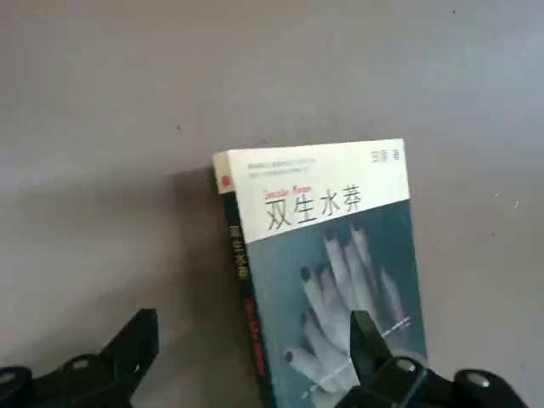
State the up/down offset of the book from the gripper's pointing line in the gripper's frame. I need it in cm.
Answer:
4.0 centimetres up
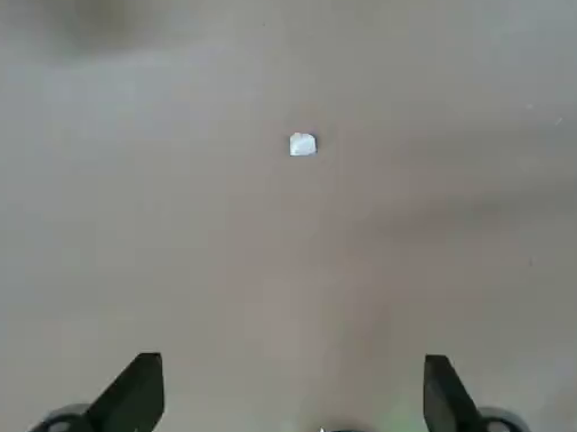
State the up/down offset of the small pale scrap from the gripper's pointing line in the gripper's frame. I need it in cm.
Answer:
8.9 centimetres up
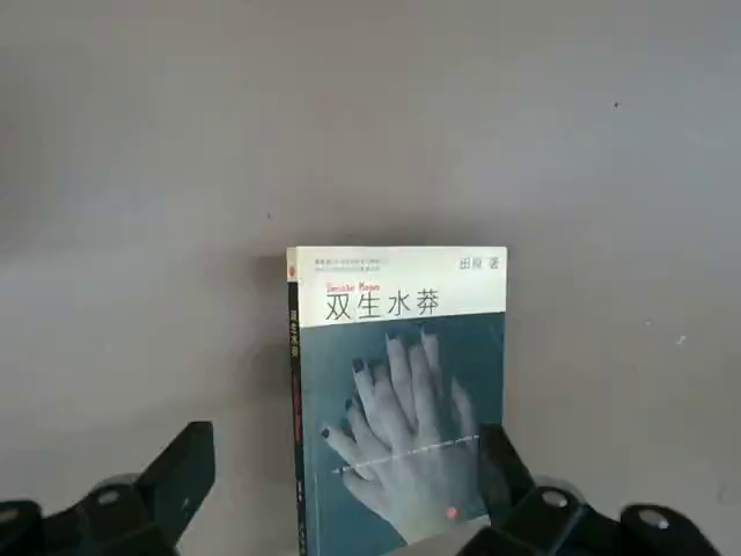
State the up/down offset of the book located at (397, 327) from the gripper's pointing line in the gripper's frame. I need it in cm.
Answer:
0.2 centimetres up
